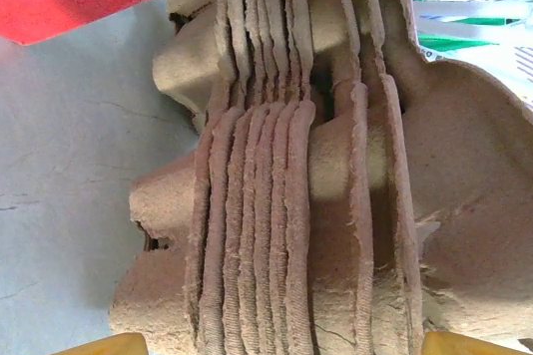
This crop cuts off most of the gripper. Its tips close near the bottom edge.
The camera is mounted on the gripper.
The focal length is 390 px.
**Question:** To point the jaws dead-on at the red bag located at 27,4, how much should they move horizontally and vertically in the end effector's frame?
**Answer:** Lining the jaws up with the red bag located at 27,4 requires a translation of 73 mm to the left and 75 mm up.

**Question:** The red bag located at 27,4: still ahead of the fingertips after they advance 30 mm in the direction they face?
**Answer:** yes

